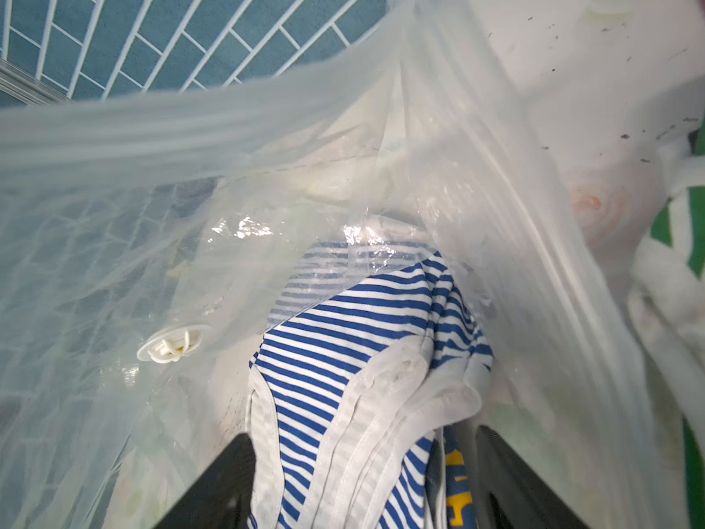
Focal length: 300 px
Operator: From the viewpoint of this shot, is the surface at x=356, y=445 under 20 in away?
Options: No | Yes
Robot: Yes
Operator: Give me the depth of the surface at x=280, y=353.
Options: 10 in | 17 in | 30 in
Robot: 10 in
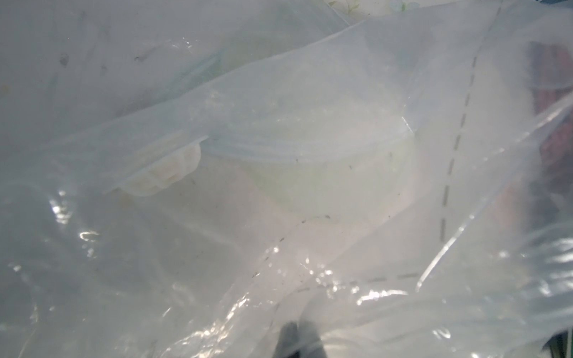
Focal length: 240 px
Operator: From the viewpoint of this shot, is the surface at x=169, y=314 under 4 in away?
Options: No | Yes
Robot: No
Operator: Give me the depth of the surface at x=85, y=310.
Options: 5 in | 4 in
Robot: 5 in
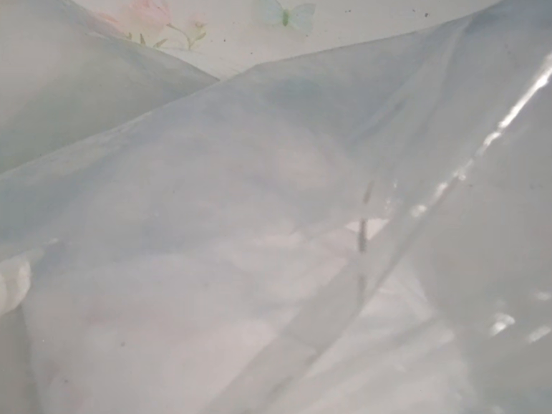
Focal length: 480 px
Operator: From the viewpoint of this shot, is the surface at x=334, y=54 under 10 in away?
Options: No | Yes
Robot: No
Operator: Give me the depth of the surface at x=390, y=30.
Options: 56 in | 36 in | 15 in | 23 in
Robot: 15 in
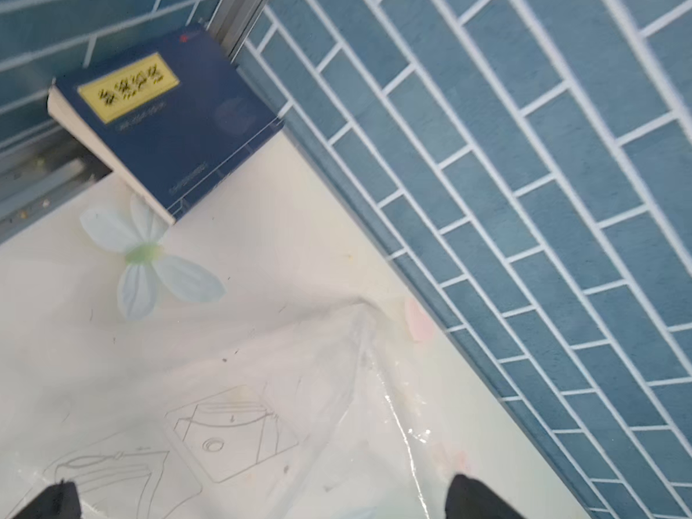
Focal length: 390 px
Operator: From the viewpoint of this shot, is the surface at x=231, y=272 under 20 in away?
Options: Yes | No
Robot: Yes
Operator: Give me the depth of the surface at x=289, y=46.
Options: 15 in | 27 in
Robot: 15 in
